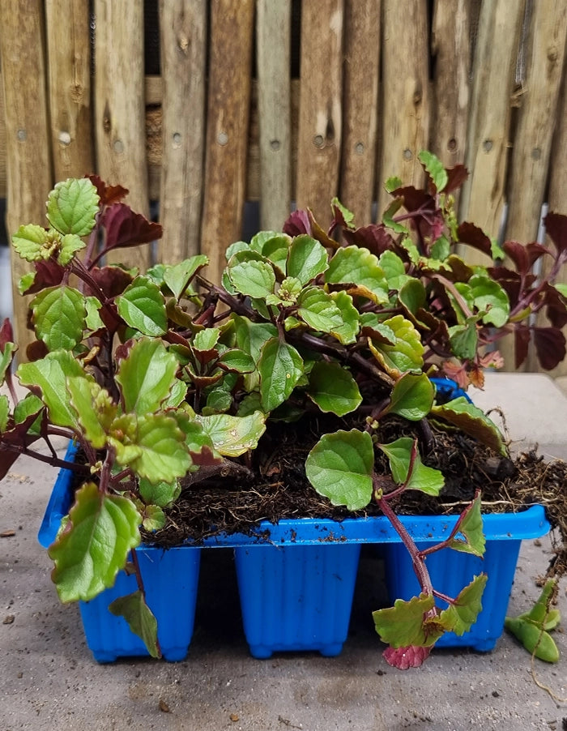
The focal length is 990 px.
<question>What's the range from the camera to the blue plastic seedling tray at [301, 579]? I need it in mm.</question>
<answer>Depth: 392 millimeters.</answer>
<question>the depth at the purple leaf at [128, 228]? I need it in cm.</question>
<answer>It's roughly 39 centimeters from the lens.</answer>
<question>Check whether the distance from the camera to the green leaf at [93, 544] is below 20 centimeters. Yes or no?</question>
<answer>No.</answer>
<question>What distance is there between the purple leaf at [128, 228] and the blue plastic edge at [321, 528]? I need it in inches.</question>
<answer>Looks like 6 inches.</answer>
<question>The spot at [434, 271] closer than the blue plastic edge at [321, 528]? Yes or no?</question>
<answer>No.</answer>
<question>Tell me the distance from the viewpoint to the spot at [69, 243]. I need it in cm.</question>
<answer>Roughly 36 centimeters.</answer>
